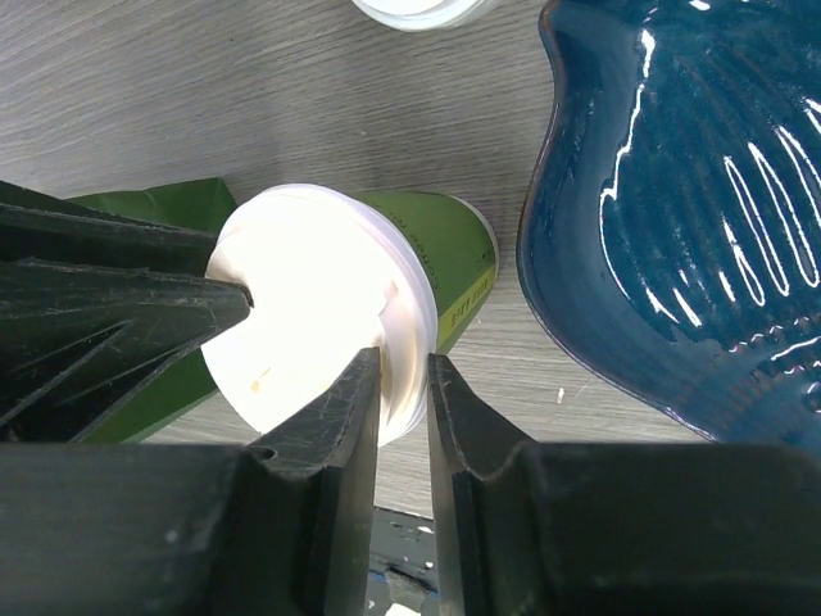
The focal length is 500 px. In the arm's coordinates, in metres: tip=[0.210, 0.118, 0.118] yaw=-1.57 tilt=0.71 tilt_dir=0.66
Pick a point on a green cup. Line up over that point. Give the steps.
Green cup: pixel (450, 245)
Where the gripper would land: (453, 328)
Gap right in the picture ≈ -0.004 m
Gap up in the picture ≈ 0.029 m
Picture right, in the arm's axes = (cos(yaw), sin(yaw)) = (cos(-1.57), sin(-1.57)) = (0.001, -1.000)
Picture up, in the arm's axes = (-sin(yaw), cos(yaw)) = (1.000, 0.001)
Move = gap right × picture right + gap up × picture up = -0.004 × (0.001, -1.000) + 0.029 × (1.000, 0.001) = (0.029, 0.004) m
Goal = tip + move = (0.210, 0.118) + (0.029, 0.004) = (0.239, 0.122) m
Distance to move = √(0.029² + 0.004²) = 0.029 m
Lined up already (within 0.02 m)? 0.029 ≥ 0.02, so no
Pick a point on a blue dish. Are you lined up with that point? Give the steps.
Blue dish: pixel (680, 218)
Where the gripper would land: (453, 328)
Gap right in the picture ≈ 0.066 m
Gap up in the picture ≈ 0.037 m
Picture right, in the arm's axes = (cos(yaw), sin(yaw)) = (cos(-1.57), sin(-1.57)) = (0.001, -1.000)
Picture up, in the arm's axes = (-sin(yaw), cos(yaw)) = (1.000, 0.001)
Move = gap right × picture right + gap up × picture up = 0.066 × (0.001, -1.000) + 0.037 × (1.000, 0.001) = (0.037, -0.066) m
Goal = tip + move = (0.210, 0.118) + (0.037, -0.066) = (0.247, 0.052) m
Distance to move = √(0.037² + (-0.066)²) = 0.076 m
Lined up (within 0.02 m)? 0.076 ≥ 0.02, so no
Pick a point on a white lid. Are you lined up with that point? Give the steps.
White lid: pixel (308, 297)
Where the gripper would land: (453, 328)
Gap right in the picture ≈ -0.027 m
Gap up in the picture ≈ 0.020 m
Picture right, in the arm's axes = (cos(yaw), sin(yaw)) = (cos(-1.57), sin(-1.57)) = (0.001, -1.000)
Picture up, in the arm's axes = (-sin(yaw), cos(yaw)) = (1.000, 0.001)
Move = gap right × picture right + gap up × picture up = -0.027 × (0.001, -1.000) + 0.020 × (1.000, 0.001) = (0.020, 0.027) m
Goal = tip + move = (0.210, 0.118) + (0.020, 0.027) = (0.230, 0.145) m
Distance to move = √(0.020² + 0.027²) = 0.034 m
Lined up (within 0.02 m)? 0.034 ≥ 0.02, so no
